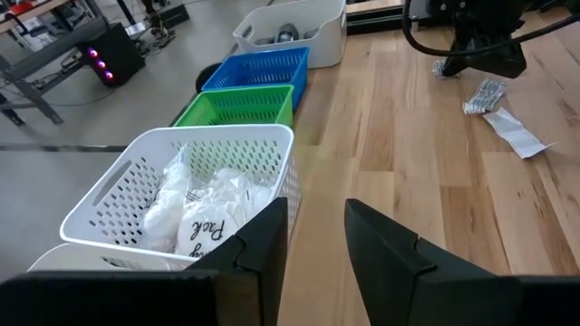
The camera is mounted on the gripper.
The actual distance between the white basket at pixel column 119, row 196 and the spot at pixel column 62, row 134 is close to 119.5 inches.
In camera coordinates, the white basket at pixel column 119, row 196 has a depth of 12.1 inches.
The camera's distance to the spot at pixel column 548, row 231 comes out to 9.4 inches.
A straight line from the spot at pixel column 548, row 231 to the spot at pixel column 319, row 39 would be 15.9 inches long.
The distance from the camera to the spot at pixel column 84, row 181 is 79.1 inches.
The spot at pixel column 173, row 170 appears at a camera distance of 11.9 inches.
